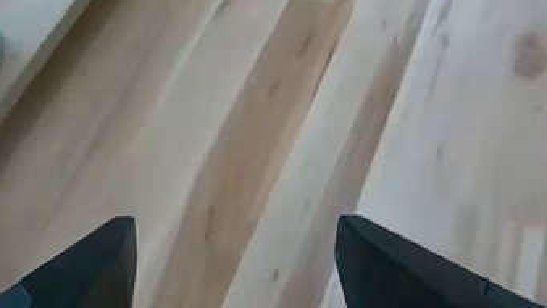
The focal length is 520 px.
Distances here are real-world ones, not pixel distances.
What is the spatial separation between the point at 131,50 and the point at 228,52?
2.61 inches

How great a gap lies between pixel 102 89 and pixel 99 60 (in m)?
0.026

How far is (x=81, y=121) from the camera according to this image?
31.5 centimetres

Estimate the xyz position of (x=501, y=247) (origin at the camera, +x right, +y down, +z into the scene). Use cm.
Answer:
(10.9, 4.6, 27.2)

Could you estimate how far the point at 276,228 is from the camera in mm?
278

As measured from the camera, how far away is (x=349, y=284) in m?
0.102

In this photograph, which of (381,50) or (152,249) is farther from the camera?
(381,50)

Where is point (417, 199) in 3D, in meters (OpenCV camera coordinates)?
(0.073, 0.024, 0.286)

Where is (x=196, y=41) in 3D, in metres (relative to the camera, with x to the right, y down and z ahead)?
(-0.053, -0.076, 0.347)

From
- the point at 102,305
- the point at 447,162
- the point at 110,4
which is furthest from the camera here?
the point at 110,4

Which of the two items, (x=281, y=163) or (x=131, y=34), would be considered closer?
(x=281, y=163)

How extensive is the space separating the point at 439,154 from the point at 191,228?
0.461 ft

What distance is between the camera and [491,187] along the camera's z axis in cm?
28.9

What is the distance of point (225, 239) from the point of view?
0.275 metres

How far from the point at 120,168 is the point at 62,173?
0.036 metres

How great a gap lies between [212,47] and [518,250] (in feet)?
0.687

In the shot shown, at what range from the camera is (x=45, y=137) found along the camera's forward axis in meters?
0.310

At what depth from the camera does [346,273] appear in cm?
10.5

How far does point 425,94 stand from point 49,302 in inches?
11.25

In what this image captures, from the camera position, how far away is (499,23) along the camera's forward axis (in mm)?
345

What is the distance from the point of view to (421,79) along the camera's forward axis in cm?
32.5

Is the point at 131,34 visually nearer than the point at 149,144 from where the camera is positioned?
No

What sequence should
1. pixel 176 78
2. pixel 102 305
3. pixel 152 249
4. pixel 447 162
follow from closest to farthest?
1. pixel 102 305
2. pixel 152 249
3. pixel 447 162
4. pixel 176 78
